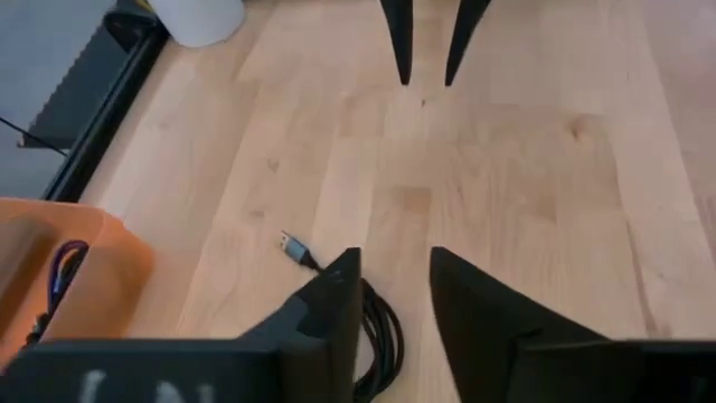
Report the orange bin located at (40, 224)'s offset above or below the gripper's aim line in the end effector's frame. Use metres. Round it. Down by 0.06 m.
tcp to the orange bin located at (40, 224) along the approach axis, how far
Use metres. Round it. About 0.18 m.
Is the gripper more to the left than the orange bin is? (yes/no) No.
